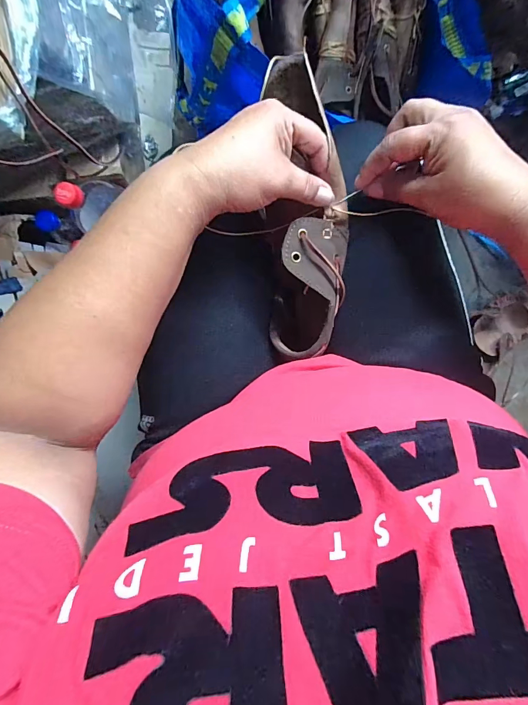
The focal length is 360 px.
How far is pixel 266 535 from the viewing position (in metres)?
0.17

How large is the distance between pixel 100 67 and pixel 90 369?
0.47 meters

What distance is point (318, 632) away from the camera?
14.8 centimetres

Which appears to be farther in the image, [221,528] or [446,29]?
[446,29]

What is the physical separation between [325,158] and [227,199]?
0.09 meters

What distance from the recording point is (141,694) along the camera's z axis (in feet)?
0.41

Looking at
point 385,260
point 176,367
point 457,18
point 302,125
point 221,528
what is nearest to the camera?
point 221,528

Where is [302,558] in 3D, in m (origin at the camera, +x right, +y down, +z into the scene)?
(0.018, 0.089, 0.162)

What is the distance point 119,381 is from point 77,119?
0.44 meters

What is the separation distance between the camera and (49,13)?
379 millimetres

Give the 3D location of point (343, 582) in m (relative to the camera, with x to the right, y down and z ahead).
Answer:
(0.034, 0.097, 0.157)

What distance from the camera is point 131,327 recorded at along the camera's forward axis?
238mm

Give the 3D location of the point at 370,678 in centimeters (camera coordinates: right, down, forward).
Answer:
(3.9, 11.6, 13.3)

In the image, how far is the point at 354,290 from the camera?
33.1 cm

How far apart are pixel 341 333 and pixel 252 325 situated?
0.09 metres

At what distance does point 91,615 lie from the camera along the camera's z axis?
0.15 metres

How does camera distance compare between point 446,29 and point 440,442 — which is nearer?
point 440,442

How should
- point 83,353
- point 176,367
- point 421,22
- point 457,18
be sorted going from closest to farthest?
point 83,353 < point 176,367 < point 457,18 < point 421,22

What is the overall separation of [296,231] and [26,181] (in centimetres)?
50.4

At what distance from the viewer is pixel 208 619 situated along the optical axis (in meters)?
0.14

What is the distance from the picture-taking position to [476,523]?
0.15 metres

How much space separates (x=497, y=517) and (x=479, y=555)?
1.7cm

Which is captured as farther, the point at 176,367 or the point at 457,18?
the point at 457,18
